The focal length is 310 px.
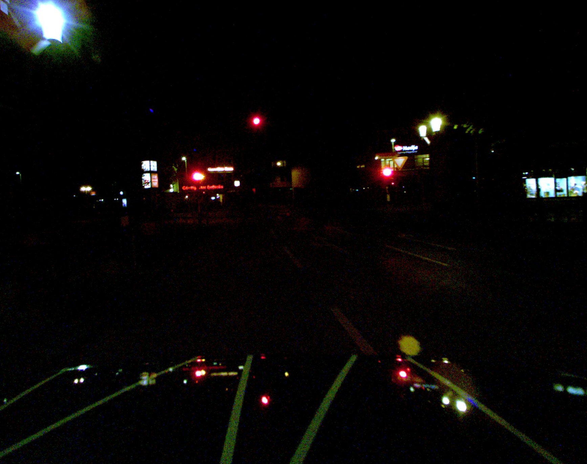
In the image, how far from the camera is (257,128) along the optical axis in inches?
704

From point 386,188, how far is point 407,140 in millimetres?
9817

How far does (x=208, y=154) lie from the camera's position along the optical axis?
50980 millimetres

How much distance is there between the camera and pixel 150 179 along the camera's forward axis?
80.1 feet

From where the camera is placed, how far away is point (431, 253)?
922 cm

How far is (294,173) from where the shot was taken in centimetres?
6132

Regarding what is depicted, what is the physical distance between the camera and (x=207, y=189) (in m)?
51.3

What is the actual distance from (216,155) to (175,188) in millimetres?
9127

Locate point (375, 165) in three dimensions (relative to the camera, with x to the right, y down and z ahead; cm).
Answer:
(1084, -918, 4305)

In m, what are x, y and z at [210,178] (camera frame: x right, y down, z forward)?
(-14.55, -9.33, 51.63)

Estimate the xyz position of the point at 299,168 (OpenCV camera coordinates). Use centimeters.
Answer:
(92, -1239, 5931)

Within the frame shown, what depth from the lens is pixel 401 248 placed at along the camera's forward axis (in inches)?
402

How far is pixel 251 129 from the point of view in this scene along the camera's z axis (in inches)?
702

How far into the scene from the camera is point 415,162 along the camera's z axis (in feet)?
139

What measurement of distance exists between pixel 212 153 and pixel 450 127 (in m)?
35.3
